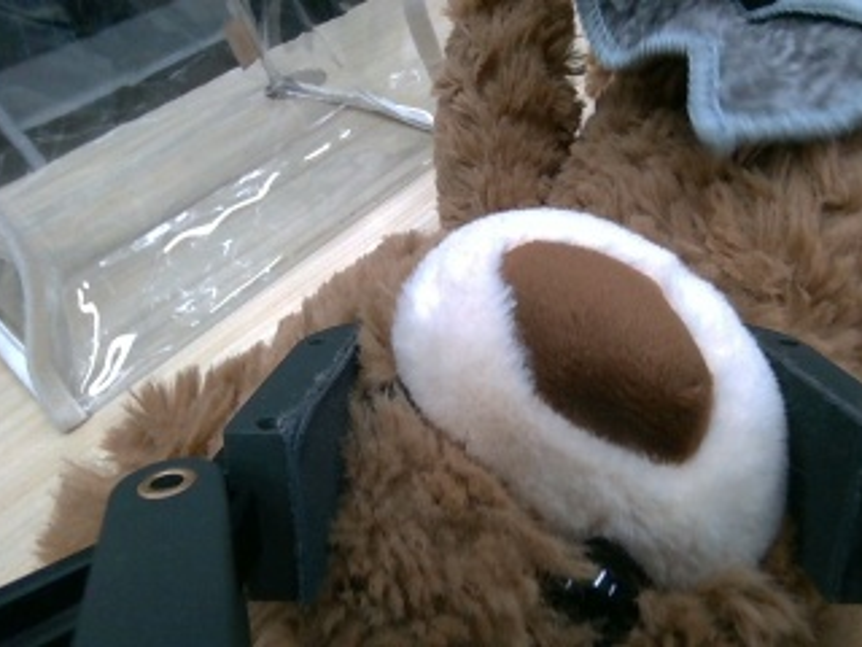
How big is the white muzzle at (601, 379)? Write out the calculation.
Real size ≈ 6.6 cm
Edge pixels: (443, 241), (776, 532)
Size in pixels = sqrt((776 - 443)^2 + (532 - 241)^2) = 442 px
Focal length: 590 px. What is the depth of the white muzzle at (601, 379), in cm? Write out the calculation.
Distance from the camera = focal length * real size / size in pixels = 590 * 6.6 / 442 = 8.8 cm
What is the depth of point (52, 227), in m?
0.35
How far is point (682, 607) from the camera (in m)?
0.08
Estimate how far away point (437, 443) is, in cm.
8.5
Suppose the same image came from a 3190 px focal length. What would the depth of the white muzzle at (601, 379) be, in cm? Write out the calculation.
Distance from the camera = focal length * real size / size in pixels = 3190 * 6.6 / 442 = 47.6 cm
